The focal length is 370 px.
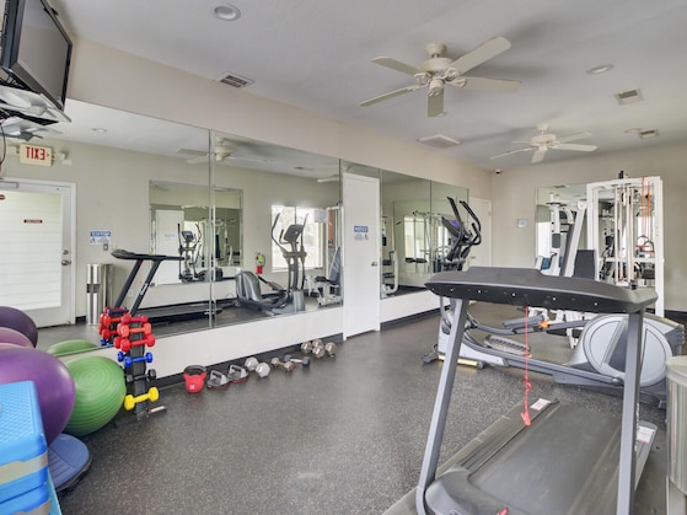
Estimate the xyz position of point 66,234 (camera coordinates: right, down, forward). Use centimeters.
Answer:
(-251, -21, 339)

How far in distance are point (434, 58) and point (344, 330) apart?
3478mm

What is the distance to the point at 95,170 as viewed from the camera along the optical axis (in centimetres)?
359

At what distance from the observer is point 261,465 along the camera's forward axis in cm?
223

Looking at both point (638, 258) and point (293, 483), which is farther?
point (638, 258)

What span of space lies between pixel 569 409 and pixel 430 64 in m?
2.93

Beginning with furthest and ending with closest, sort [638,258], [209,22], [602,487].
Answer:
[638,258], [209,22], [602,487]

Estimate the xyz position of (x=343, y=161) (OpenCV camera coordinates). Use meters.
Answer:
(0.00, -1.35, 5.25)

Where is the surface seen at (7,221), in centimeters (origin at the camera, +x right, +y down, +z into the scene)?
(-270, -29, 301)

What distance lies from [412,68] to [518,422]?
9.09ft

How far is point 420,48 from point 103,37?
2.63 m

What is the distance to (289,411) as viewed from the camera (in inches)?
117

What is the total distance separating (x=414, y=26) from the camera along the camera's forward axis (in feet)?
9.62

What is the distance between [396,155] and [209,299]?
3793 mm

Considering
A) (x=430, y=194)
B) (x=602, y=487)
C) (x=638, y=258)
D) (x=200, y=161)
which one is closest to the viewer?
(x=602, y=487)

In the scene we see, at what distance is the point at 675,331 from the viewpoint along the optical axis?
2.90 metres

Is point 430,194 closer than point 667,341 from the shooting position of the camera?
No

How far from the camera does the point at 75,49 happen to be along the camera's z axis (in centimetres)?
298

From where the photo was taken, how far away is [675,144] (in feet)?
21.3

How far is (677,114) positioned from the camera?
4.97 meters

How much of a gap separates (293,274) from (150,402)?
2.41 meters

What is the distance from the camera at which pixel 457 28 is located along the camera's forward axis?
117 inches

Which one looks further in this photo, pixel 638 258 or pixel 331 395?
pixel 638 258
